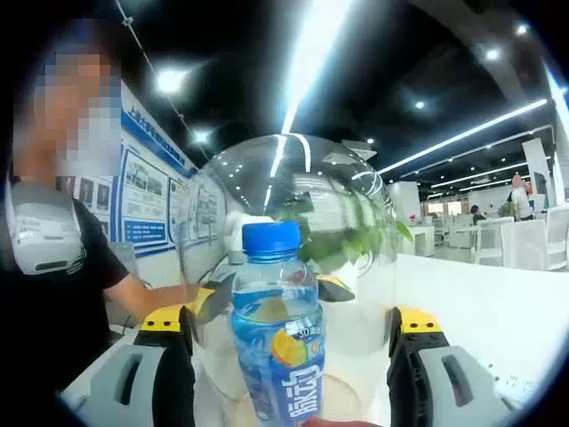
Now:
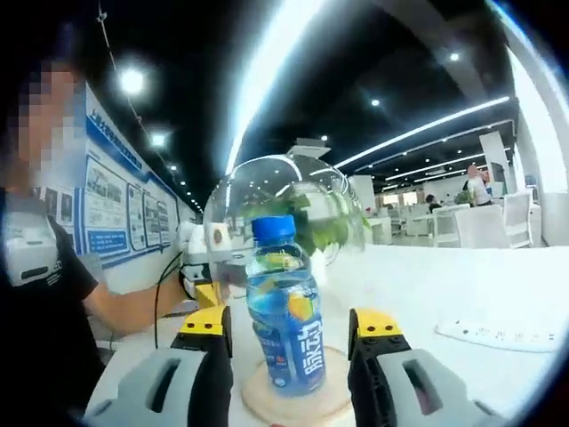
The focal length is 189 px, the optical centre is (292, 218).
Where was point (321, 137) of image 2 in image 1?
[367, 139]
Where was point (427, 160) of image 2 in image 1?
[472, 168]
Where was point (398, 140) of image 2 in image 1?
[443, 146]
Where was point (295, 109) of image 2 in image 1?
[340, 110]
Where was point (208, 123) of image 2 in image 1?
[252, 122]
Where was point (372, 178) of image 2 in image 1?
[417, 185]
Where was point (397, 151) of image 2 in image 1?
[443, 158]
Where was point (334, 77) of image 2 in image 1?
[377, 77]
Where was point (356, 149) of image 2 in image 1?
[401, 153]
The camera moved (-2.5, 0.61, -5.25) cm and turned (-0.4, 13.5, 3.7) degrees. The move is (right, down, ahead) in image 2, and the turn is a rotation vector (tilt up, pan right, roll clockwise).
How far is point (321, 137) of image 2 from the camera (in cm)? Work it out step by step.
In image 1: (367, 139)
Lens distortion: too large to triangulate
Depth by eye ≈ 364.8 cm
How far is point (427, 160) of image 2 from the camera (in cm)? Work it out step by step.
In image 1: (472, 168)
Lens distortion: too large to triangulate
Depth by eye ≈ 434.1 cm
